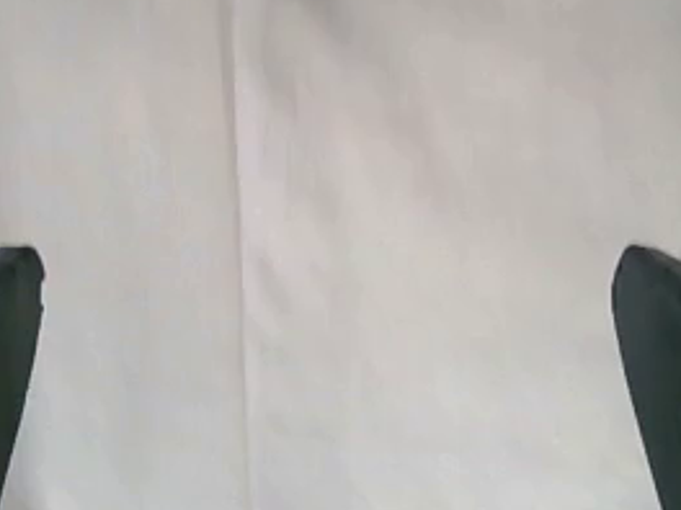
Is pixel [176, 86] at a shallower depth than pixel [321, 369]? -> yes
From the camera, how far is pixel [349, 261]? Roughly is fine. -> 0.24 meters
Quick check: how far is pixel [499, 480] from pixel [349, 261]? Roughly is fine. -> 0.09 meters
